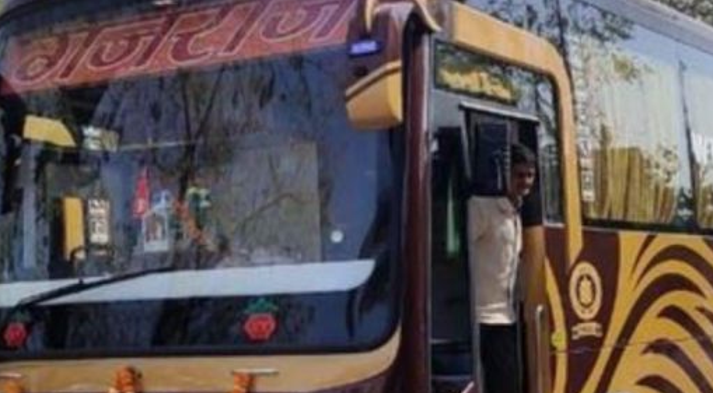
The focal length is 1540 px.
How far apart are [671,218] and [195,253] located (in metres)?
3.53

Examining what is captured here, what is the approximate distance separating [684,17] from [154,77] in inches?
167

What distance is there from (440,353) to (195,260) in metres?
1.05

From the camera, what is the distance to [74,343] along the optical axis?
6.32 m

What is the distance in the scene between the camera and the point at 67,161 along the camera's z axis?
21.9 ft

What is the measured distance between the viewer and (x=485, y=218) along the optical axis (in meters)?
6.67

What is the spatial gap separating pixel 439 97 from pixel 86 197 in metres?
1.55

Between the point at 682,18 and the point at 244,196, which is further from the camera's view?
the point at 682,18

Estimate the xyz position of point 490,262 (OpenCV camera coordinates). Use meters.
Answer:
(0.58, 0.29, 6.72)

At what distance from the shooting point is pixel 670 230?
871 cm

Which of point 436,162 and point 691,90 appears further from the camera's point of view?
point 691,90

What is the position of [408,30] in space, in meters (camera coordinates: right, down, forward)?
(0.20, -0.64, 5.94)

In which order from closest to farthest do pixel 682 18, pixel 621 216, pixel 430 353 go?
1. pixel 430 353
2. pixel 621 216
3. pixel 682 18

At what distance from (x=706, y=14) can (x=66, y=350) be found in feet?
74.9

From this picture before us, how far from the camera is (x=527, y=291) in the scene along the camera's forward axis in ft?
22.5

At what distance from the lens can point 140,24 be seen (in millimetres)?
6663

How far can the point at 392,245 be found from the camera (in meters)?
5.89

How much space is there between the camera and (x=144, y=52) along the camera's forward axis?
659 cm

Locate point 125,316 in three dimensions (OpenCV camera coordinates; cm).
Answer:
(-94, 49, 623)

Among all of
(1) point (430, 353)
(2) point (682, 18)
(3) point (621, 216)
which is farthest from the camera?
(2) point (682, 18)

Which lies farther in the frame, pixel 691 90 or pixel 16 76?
pixel 691 90

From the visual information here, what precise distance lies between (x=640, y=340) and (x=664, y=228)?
2.58 ft

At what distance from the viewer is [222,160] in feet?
20.6
